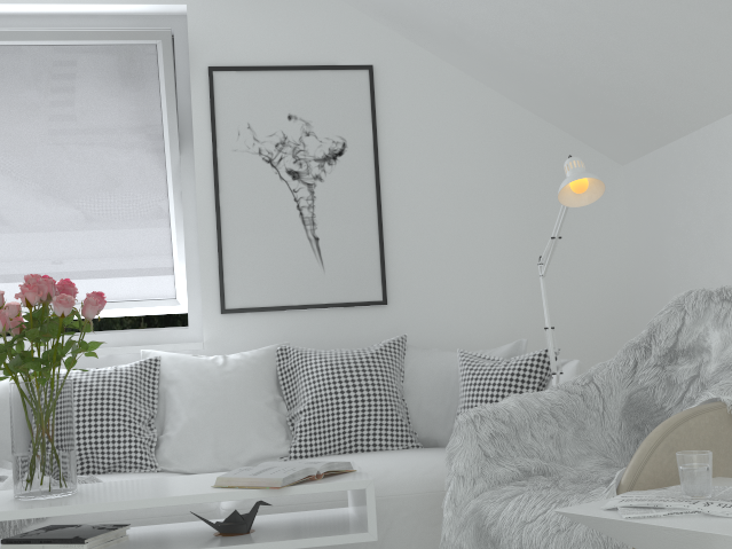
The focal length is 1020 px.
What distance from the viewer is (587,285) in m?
4.62

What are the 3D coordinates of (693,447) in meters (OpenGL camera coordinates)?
(0.74, -0.39, -2.26)

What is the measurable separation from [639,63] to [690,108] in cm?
29

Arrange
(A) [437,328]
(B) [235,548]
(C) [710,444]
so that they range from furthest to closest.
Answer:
(A) [437,328]
(B) [235,548]
(C) [710,444]

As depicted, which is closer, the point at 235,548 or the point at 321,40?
the point at 235,548

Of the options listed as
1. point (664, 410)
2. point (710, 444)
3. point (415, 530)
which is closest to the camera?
point (710, 444)

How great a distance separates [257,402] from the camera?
12.6 ft

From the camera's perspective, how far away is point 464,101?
4603 mm

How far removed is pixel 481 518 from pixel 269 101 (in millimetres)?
2499

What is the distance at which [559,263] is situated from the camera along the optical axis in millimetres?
4606

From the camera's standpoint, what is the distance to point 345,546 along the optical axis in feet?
10.9

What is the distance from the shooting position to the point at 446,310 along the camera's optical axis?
4518 mm

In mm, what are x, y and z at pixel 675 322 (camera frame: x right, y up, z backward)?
(881, -137, -2852)

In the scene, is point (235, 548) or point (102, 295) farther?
point (102, 295)

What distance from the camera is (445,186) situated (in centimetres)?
456

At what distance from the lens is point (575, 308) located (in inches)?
181

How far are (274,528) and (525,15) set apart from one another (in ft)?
6.90

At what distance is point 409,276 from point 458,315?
0.28 meters

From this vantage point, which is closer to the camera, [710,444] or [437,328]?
[710,444]

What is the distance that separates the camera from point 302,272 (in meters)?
4.44

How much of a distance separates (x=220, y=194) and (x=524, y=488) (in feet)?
7.68

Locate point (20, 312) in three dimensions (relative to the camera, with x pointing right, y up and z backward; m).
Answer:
(-0.97, -0.11, -2.91)

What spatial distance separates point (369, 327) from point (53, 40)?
5.82 feet
